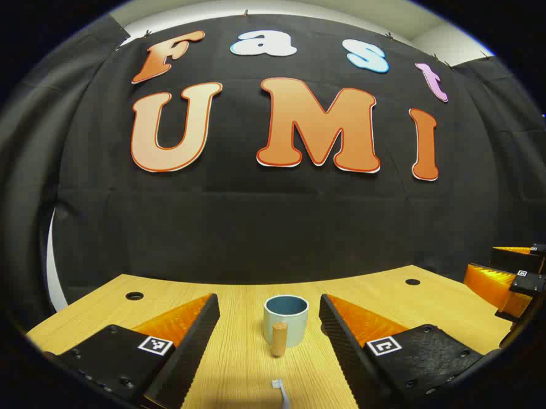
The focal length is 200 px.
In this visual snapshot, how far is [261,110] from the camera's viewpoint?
1.641ft

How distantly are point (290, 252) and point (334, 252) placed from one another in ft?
0.45

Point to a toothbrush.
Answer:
[285, 403]

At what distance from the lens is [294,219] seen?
21.26 inches

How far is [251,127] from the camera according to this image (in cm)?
49.6

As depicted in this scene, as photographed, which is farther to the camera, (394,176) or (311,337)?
(394,176)

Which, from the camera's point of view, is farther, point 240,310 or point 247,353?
point 240,310

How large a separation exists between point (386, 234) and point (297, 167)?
382 millimetres

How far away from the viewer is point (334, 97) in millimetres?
519

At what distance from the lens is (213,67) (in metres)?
0.48

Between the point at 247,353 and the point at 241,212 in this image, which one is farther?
the point at 241,212

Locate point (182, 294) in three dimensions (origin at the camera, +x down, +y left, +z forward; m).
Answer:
(0.300, 0.264, 0.482)

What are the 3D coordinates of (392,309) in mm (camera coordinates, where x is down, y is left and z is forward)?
(313, -324, 386)

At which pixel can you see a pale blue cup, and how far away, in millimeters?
[286, 318], 275 millimeters

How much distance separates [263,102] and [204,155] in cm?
24.3

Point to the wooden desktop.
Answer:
(240, 367)

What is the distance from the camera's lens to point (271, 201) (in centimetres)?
52.8

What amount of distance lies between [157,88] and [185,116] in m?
0.19

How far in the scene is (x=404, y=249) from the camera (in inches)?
23.11

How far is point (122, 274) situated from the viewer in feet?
1.67
